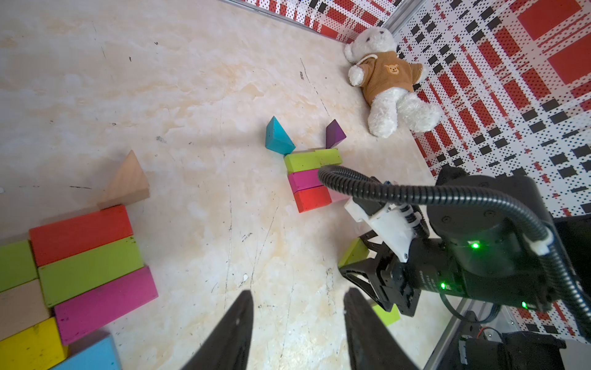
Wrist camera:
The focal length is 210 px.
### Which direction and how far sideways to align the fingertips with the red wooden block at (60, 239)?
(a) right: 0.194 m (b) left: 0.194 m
(b)

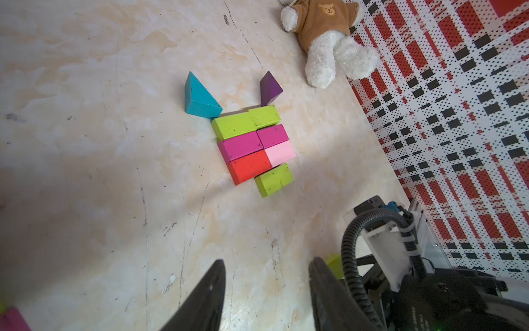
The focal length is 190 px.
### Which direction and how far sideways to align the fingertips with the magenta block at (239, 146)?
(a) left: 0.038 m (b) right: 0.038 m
(a)

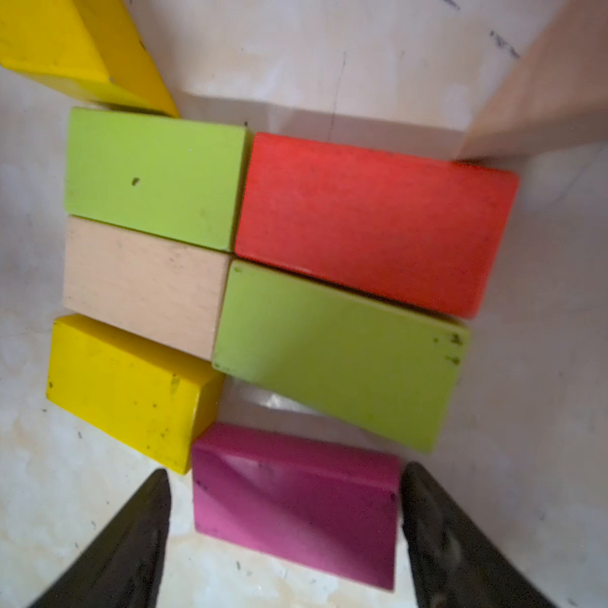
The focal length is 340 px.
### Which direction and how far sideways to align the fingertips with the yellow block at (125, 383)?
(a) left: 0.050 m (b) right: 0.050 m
(a)

